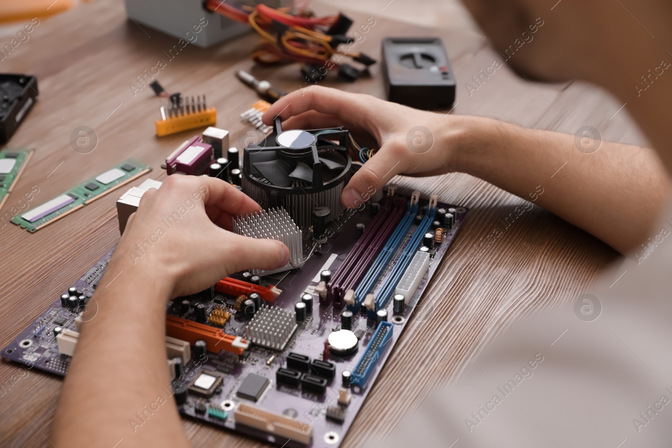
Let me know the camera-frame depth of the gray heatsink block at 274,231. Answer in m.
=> 0.617 m
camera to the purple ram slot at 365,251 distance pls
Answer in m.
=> 0.639 m
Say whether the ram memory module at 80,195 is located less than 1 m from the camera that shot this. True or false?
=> true
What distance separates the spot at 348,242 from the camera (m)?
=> 0.653 m
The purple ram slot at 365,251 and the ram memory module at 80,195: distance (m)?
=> 0.236 m
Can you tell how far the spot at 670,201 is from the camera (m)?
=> 0.637 m
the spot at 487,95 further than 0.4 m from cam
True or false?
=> true
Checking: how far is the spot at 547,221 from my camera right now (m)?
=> 0.688 m
